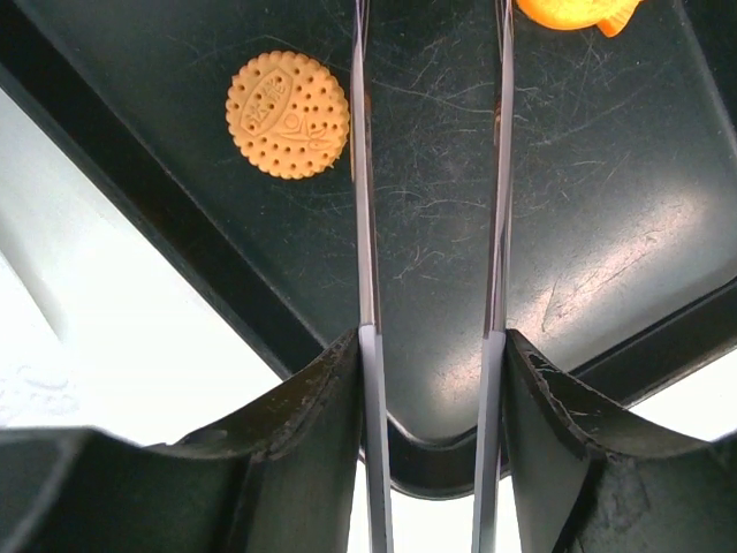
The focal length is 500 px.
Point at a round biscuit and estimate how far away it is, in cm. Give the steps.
Pixel: (287, 113)
Endpoints: (287, 51), (287, 179)
Size in the image = 179 - 51 = 128 px
Physical size: about 4.8 cm
Distance from the camera = focal length * physical size / size in the image = 500 * 4.8 / 128 = 18.8 cm
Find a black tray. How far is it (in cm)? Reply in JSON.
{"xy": [662, 230], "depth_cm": 23.1}
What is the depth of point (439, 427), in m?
0.269
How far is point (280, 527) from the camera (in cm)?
6.4
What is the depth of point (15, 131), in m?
0.202
